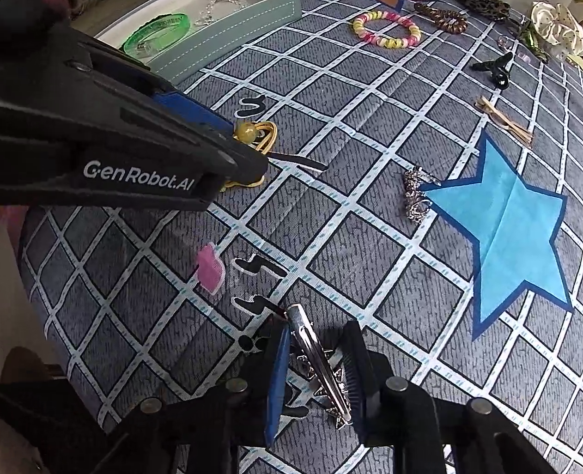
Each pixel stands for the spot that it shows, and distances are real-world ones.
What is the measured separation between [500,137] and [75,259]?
12.11 inches

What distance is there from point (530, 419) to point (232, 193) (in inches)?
8.61

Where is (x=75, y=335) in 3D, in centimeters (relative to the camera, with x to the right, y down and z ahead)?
(-13.9, 5.8, 13.4)

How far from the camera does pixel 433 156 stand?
15.2 cm

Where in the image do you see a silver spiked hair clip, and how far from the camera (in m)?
(319, 358), 0.112 m

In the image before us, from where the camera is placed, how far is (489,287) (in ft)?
0.402

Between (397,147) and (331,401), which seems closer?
(331,401)

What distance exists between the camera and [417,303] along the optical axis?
12.5cm

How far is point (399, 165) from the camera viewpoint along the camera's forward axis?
15.2cm

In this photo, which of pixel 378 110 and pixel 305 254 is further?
pixel 378 110

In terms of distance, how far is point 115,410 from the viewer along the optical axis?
0.381 feet

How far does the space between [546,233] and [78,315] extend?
1.001ft

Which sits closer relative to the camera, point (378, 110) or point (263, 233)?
point (263, 233)

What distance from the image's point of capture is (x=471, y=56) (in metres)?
0.190

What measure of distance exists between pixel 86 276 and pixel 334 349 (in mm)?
157

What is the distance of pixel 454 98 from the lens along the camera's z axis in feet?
0.558

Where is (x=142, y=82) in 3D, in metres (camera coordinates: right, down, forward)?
(-0.077, -0.080, 0.115)

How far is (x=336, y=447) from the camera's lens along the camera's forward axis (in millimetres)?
104

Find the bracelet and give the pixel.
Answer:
(250, 132)
